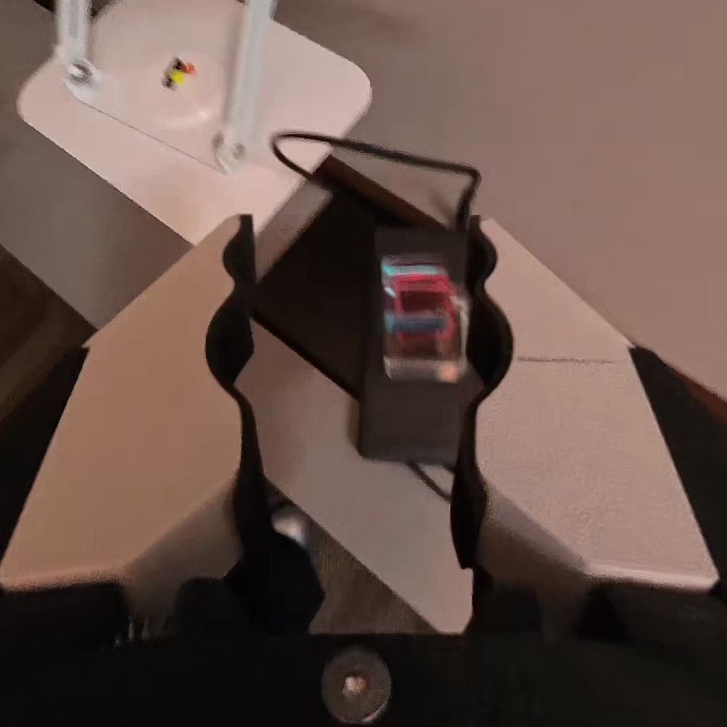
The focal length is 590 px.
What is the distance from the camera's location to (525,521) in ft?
0.233

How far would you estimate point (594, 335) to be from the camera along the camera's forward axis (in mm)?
96

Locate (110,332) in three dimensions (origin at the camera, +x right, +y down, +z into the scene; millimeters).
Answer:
(-41, -6, 97)

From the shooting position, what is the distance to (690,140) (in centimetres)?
35.1

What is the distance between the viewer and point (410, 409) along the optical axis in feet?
1.016

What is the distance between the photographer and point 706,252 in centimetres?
33.5

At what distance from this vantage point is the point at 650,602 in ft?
0.212

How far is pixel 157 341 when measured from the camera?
3.73 inches

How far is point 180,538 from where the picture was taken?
0.070m

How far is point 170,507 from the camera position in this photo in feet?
0.238
